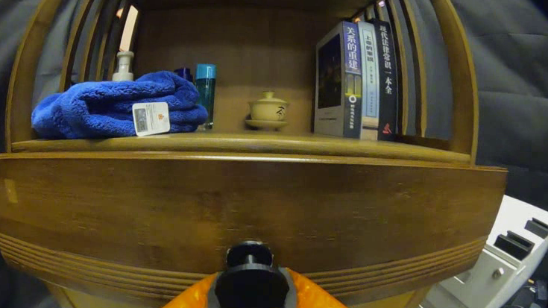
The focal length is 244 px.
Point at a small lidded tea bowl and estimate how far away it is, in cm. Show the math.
Location: (268, 109)
Opposite edges: (249, 109), (286, 112)
Size in pixels = √((286 − 249)² + (112 − 109)²) = 37 px
Physical size ≈ 7.3 cm
Distance from the camera = focal length × physical size / size in pixels = 244 × 7.3 / 37 = 48.1 cm
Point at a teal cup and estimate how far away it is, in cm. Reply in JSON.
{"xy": [206, 88], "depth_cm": 42.8}
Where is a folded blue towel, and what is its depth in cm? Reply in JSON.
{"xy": [114, 106], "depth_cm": 19.0}
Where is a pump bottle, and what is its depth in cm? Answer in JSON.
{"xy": [123, 65], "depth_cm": 39.0}
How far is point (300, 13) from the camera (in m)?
0.488
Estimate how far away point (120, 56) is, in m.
0.382
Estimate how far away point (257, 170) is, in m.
0.147
